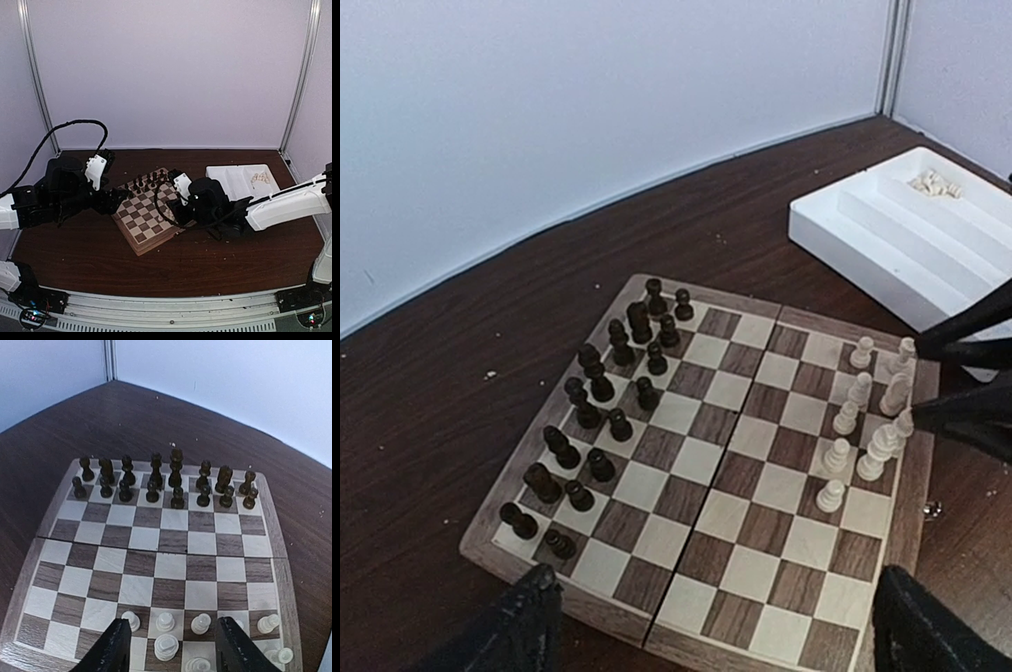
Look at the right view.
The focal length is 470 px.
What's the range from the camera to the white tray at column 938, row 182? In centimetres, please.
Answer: 54.1 cm
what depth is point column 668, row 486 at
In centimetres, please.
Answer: 30.0 cm
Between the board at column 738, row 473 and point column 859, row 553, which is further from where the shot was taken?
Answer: the board at column 738, row 473
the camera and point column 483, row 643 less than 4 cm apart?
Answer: no
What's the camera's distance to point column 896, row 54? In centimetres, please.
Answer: 67.6 cm
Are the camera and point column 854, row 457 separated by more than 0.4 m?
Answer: no
